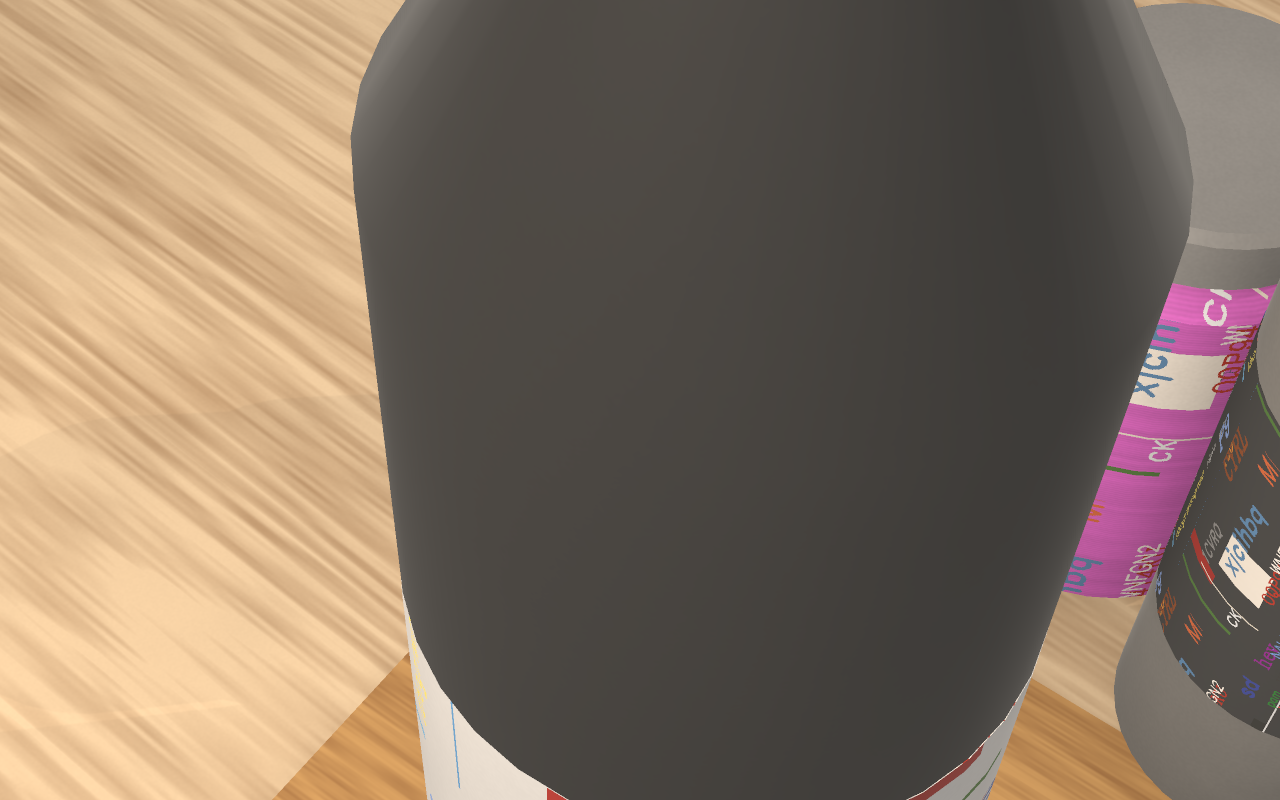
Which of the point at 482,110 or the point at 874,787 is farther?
the point at 874,787

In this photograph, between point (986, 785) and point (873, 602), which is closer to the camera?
point (873, 602)

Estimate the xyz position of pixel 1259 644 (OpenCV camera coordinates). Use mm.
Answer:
(113, 45, 375)

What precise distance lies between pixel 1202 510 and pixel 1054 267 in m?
0.20

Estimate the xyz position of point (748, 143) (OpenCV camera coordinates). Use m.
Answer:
(0.009, -0.022, 0.177)

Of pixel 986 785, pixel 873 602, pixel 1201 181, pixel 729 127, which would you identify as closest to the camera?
pixel 729 127

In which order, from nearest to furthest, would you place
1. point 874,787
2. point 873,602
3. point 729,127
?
point 729,127 < point 873,602 < point 874,787

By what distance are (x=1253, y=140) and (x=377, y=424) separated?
0.21 metres

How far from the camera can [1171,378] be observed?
39.0 centimetres

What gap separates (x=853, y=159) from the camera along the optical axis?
0.18m

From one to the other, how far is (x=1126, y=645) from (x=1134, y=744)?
0.069 feet

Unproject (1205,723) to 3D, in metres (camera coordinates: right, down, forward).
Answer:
(0.110, 0.063, 0.402)

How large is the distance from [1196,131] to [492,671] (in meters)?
0.20

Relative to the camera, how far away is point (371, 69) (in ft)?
0.71

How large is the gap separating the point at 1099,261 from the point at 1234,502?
0.602 ft

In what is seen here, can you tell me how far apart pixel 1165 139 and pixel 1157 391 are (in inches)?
7.71

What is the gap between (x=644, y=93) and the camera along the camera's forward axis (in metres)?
0.18

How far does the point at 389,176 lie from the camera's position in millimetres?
203

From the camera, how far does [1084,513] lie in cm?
23.2

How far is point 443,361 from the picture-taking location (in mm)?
200

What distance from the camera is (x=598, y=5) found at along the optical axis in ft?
0.58

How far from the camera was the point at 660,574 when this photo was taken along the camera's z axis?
0.21 m
